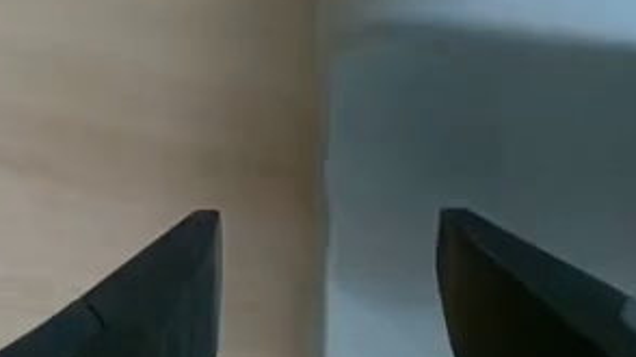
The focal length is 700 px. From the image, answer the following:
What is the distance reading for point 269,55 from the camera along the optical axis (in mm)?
166

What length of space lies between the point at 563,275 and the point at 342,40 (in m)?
0.06

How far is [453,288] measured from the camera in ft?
0.34

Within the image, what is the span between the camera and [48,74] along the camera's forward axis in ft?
0.52

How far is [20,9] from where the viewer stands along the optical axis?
0.15 meters

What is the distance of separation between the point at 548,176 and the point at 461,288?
0.169ft

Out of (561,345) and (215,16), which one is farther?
(215,16)

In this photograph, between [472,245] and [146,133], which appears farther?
[146,133]

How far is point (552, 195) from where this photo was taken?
0.14 meters

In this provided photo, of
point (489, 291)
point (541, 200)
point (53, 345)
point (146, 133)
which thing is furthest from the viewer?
point (146, 133)

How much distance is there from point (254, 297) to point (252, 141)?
39mm

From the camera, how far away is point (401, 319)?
15.4 cm

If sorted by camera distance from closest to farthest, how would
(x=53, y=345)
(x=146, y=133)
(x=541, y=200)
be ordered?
1. (x=53, y=345)
2. (x=541, y=200)
3. (x=146, y=133)

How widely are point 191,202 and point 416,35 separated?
74 millimetres

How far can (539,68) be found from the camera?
0.12m

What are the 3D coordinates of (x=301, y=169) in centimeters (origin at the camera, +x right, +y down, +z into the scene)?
(-0.4, -0.2, 17.2)

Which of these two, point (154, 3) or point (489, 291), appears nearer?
point (489, 291)

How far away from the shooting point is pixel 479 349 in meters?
0.09

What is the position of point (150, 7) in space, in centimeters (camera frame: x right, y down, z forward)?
(-3.9, -4.0, 15.9)

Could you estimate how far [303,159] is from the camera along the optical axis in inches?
6.75

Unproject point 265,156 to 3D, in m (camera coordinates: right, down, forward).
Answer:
(-0.013, -0.005, 0.170)

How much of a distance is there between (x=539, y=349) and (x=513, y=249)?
17mm

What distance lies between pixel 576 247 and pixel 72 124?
11.4 centimetres
